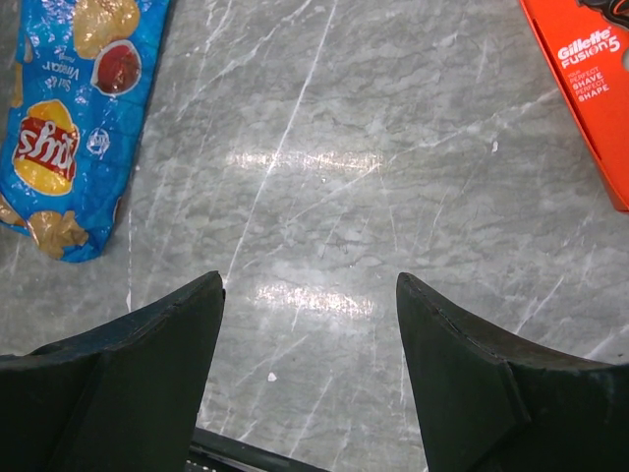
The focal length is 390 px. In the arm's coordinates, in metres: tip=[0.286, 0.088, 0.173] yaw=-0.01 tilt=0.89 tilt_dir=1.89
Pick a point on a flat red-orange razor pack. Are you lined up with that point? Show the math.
Flat red-orange razor pack: pixel (590, 80)
Going straight down, the gripper lands at: (397, 248)
Offset right in the picture ≈ 0.121 m
Offset up in the picture ≈ 0.108 m
Picture right, in the arm's axes = (cos(yaw), sin(yaw)) = (cos(-0.01), sin(-0.01)) = (1.000, -0.010)
Picture up, in the arm's axes = (-sin(yaw), cos(yaw)) = (0.010, 1.000)
Move = offset right × picture right + offset up × picture up = 0.121 × (1.000, -0.010) + 0.108 × (0.010, 1.000) = (0.122, 0.107) m
Goal = tip + move = (0.286, 0.088) + (0.122, 0.107) = (0.408, 0.195) m
Length of the move = √(0.122² + 0.107²) = 0.162 m
Lined up (within 0.02 m)? 0.162 ≥ 0.02, so no
